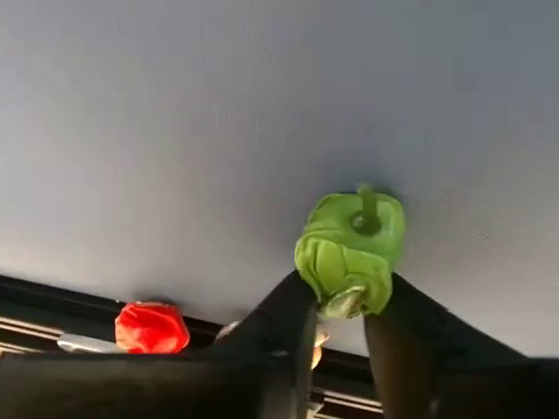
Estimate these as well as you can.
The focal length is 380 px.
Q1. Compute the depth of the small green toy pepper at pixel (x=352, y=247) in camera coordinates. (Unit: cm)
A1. 8.3 centimeters.

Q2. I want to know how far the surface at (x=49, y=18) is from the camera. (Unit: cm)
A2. 7.1 centimeters.

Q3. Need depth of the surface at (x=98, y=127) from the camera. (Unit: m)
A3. 0.090 meters.

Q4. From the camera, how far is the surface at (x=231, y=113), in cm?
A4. 7.9 centimeters.

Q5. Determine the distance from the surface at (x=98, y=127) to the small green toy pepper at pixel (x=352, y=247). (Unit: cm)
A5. 6.4 centimeters.

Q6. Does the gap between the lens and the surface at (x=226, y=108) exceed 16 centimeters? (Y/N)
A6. N.

